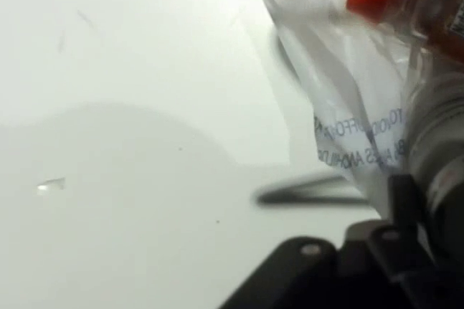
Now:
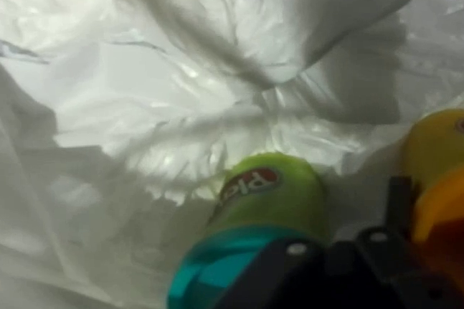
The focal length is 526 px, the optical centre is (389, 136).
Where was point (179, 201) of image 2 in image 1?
out of view
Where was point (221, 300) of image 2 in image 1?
on the gripper
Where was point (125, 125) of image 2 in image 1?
out of view
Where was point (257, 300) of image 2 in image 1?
on the gripper
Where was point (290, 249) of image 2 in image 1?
on the gripper
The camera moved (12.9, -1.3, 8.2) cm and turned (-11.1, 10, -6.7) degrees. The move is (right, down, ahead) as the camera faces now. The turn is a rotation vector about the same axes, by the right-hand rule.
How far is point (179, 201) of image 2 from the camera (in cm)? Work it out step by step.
In image 1: out of view, so can't triangulate
Depth by eye ≈ 19.1 cm
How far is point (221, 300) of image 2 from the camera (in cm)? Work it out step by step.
In image 1: it moves with the camera, so can't triangulate
Depth by eye ≈ 10.1 cm
